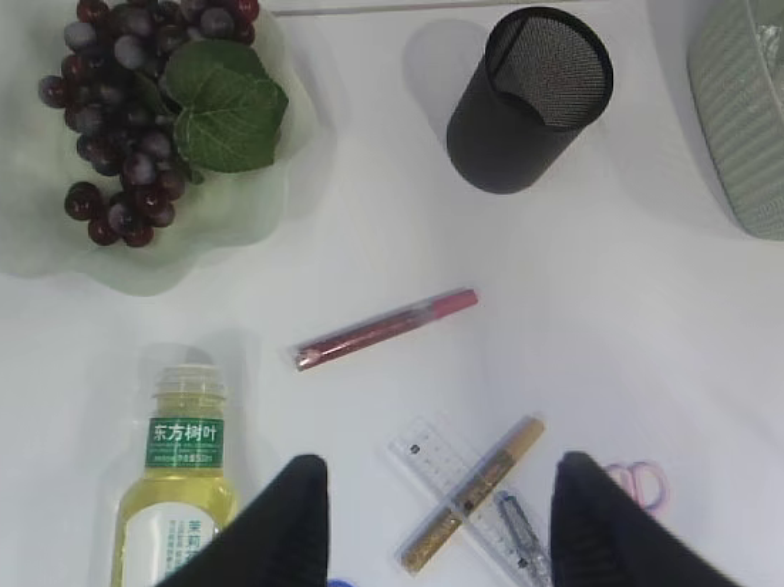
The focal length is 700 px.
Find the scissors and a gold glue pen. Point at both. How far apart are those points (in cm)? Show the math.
Scissors: pixel (635, 479), depth ≈ 49.4 cm
Gold glue pen: pixel (471, 493), depth ≈ 45.8 cm
Gap across the image ≈ 11.7 cm
Depth gap = 49.4 − 45.8 = 3.6 cm
Total distance = √(gap across the image² + depth gap²) = √(11.7² + 3.6²) = 12.2 cm
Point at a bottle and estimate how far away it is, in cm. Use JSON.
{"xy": [182, 501], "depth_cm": 36.9}
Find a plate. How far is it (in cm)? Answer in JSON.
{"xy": [27, 162], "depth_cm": 44.2}
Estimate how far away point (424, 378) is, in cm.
47.5
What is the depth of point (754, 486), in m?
0.52
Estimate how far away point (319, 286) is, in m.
0.47
